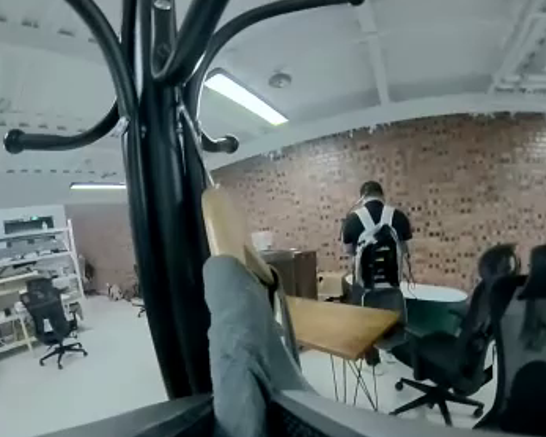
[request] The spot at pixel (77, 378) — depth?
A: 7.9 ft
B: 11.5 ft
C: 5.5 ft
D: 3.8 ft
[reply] C
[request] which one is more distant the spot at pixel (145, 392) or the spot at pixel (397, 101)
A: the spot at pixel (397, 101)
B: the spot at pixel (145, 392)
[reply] A
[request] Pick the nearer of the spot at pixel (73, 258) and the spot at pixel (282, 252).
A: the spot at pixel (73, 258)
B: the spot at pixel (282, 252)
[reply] B
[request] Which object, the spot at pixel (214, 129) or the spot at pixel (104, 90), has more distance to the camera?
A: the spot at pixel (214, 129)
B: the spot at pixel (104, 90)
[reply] A
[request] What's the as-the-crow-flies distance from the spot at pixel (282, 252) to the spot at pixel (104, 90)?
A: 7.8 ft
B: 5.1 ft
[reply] A
